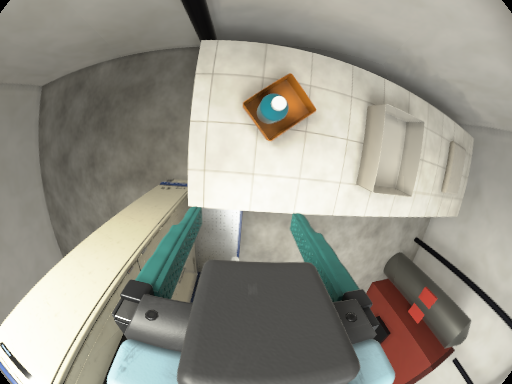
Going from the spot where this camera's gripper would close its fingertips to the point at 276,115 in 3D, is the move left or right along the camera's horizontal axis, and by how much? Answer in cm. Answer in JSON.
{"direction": "right", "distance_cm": 7.6}

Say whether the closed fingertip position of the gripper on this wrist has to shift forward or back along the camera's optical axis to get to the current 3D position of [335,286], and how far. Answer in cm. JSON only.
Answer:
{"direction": "back", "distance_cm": 8.7}

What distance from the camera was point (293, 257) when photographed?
1626 mm

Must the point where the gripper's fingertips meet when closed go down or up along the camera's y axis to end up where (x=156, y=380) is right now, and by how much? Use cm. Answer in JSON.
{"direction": "down", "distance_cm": 2.2}

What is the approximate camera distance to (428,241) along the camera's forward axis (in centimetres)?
166.3

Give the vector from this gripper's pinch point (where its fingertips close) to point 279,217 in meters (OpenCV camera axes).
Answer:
(0.197, 0.181, 1.326)

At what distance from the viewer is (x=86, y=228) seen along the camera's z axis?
4.623 ft

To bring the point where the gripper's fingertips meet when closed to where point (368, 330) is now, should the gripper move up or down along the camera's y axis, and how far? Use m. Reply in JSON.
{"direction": "down", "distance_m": 0.023}

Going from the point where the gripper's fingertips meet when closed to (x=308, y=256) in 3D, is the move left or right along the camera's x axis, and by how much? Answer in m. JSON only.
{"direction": "right", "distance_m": 0.043}

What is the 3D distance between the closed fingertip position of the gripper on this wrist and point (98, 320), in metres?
0.42

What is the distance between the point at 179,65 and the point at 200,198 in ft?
3.38

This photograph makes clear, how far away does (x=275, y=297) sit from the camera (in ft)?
0.12

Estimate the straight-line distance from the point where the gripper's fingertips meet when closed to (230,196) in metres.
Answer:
0.71

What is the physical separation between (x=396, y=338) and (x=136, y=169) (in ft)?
9.92

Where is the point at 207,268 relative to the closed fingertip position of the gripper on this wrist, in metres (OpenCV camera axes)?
(-0.004, -0.005, -0.123)

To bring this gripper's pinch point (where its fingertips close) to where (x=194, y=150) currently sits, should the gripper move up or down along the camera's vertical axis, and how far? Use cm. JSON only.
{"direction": "up", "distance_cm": 20.8}

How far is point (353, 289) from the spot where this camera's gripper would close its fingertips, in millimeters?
110

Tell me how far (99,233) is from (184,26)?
3.813ft

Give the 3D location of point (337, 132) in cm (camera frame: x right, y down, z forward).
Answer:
(38.8, -28.3, 80.9)

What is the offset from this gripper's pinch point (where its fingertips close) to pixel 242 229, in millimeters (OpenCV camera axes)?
(-101, 280, 1336)
